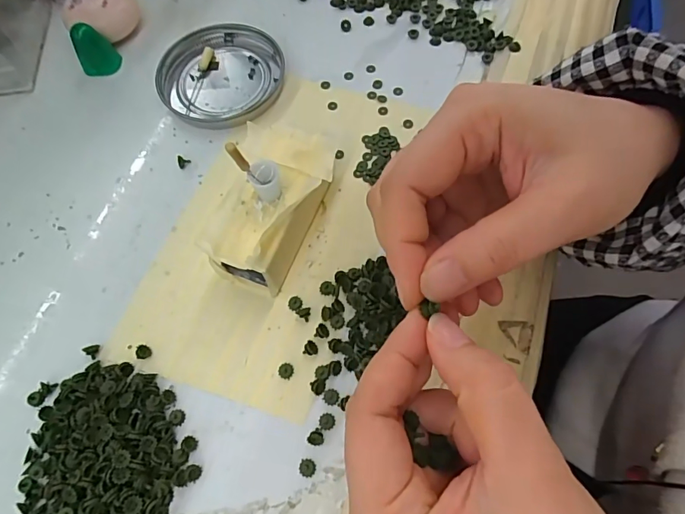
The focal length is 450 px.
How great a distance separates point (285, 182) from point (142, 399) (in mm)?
121

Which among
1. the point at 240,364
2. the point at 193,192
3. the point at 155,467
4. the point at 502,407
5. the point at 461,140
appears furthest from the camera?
the point at 193,192

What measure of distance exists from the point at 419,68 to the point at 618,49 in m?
0.13

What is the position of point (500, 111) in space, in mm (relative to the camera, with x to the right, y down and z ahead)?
(55, -50, 158)

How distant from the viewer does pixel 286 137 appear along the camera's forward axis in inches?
9.13

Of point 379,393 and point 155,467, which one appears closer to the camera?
point 379,393

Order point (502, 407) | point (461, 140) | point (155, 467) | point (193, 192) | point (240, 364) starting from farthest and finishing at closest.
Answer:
point (193, 192) > point (240, 364) > point (155, 467) > point (461, 140) > point (502, 407)

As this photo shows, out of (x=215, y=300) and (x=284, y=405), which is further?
(x=215, y=300)

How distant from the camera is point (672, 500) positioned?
0.614ft

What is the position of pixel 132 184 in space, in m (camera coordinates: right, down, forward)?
(-0.123, -0.043, 0.267)

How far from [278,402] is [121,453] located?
0.07 meters

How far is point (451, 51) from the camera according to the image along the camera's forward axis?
0.968ft

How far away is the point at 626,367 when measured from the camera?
0.30 m

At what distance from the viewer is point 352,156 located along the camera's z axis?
26.5 cm

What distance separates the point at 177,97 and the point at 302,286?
0.15m

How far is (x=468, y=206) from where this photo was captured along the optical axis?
200 mm

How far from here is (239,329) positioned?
227mm

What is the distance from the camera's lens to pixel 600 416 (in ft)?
1.00

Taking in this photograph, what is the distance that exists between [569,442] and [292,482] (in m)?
0.21

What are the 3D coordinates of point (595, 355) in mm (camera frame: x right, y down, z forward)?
(180, 71, 325)

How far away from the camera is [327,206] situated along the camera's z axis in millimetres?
252

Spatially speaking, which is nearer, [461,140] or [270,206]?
[461,140]

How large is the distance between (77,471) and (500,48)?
32.3 centimetres
